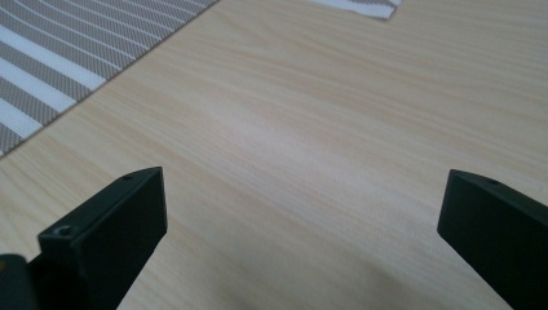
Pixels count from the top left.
Please give distance of the point at <416, 287> from the point at <468, 155>. (in metres)

0.075 metres

Work out how far the point at <489, 171> is from the camera's viewpoint. (in metres)

0.136 metres

Give an estimate of the distance between the point at <104, 63> and the point at <251, 80>. (in metres)

0.104 metres

If you measured straight from the point at <489, 171> to the point at <437, 66> with a ruler, what would you get? (in metres)

0.078 metres

Find the distance between the point at <416, 287> and the camera. (in metres)

0.109 metres

I want the one farther from the camera, the point at <251, 80> or the point at <468, 155>.

The point at <251, 80>

depth from camera for the point at <437, 66>
(in metres)

0.180 metres

Is the point at <104, 63> farther from the camera than the point at <527, 178>?

Yes

